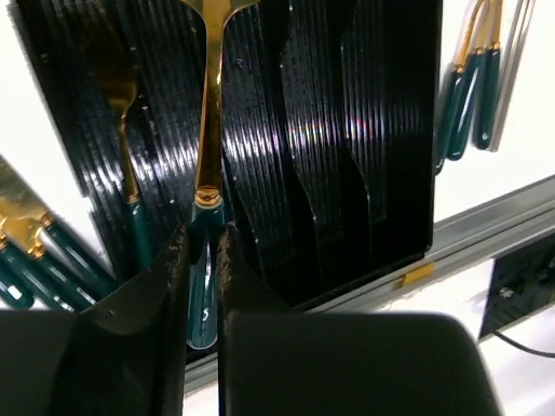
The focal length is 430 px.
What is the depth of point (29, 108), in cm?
22.7
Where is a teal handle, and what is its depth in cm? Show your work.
Location: (489, 98)
Edges: (480, 148), (497, 49)
Span in the image = sqrt((497 - 480)^2 + (148 - 49)^2) = 100 px
Actual span: about 8.0 cm
Distance from the camera = focal length * actual span / span in the image = 430 * 8.0 / 100 = 34.4 cm
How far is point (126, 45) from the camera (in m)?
0.226
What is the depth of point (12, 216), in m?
0.244
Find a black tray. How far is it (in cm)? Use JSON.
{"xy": [332, 67], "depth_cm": 27.6}
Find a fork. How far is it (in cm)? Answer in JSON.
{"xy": [456, 80], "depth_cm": 31.7}
